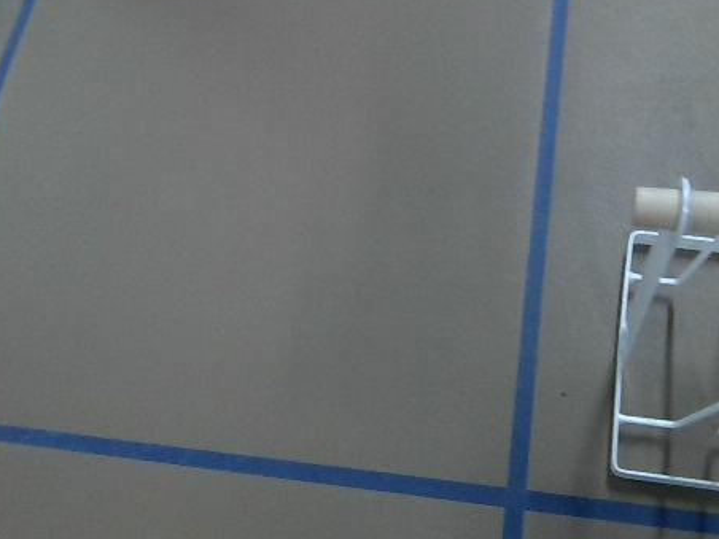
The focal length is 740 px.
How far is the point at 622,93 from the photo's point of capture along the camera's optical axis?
443 mm

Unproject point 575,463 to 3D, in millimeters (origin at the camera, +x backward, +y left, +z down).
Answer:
(-368, -110, 99)

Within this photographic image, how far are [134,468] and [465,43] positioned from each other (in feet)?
1.086

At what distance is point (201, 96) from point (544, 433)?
319 millimetres

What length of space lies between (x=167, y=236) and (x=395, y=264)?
0.149m

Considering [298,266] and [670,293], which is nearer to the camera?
[670,293]

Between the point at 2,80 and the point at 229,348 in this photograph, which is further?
the point at 2,80

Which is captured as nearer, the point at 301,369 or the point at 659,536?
the point at 659,536

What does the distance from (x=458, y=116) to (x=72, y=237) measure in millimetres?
261

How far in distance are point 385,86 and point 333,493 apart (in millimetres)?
258

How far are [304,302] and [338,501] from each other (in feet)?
0.380

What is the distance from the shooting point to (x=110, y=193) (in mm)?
499

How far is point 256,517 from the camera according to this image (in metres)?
0.396

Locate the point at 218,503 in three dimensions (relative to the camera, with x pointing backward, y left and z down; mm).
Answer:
(-403, 76, 127)

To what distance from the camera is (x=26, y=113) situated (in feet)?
1.780

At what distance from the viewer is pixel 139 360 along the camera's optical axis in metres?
0.448

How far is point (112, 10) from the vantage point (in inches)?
22.15

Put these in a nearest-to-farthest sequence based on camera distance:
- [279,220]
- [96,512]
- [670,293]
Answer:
1. [670,293]
2. [96,512]
3. [279,220]

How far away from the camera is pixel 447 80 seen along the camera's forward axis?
0.475 m

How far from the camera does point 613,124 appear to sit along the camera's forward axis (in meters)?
0.436

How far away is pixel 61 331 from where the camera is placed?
46.7 cm

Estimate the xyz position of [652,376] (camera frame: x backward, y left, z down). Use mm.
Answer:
(-373, -153, 56)

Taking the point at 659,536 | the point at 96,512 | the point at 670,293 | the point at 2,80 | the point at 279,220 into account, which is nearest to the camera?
the point at 659,536
